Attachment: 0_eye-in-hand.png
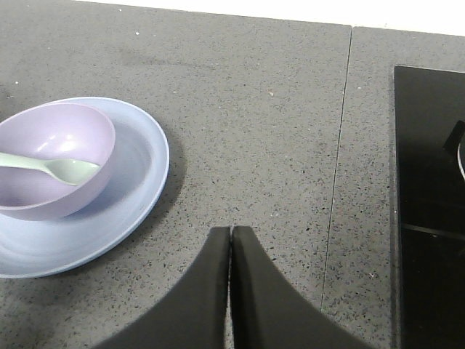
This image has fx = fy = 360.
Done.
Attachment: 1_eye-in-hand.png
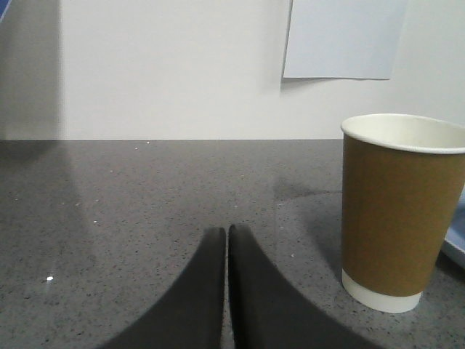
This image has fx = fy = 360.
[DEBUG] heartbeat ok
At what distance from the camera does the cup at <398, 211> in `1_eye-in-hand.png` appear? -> 0.231 m
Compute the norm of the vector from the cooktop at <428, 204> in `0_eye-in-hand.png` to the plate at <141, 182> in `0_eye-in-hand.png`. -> 0.280 m
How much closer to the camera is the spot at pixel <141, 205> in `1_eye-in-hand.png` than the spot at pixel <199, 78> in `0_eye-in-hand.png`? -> 0.088 m
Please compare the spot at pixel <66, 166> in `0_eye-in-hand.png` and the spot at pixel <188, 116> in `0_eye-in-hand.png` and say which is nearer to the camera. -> the spot at pixel <66, 166> in `0_eye-in-hand.png`
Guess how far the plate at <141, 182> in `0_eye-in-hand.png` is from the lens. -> 0.371 m
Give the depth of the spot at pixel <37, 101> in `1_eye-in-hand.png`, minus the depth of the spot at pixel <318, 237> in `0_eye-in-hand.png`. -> 0.298 m
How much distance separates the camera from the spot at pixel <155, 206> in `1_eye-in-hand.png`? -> 0.411 m
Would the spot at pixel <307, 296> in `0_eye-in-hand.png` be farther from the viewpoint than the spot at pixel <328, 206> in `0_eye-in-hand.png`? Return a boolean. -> false
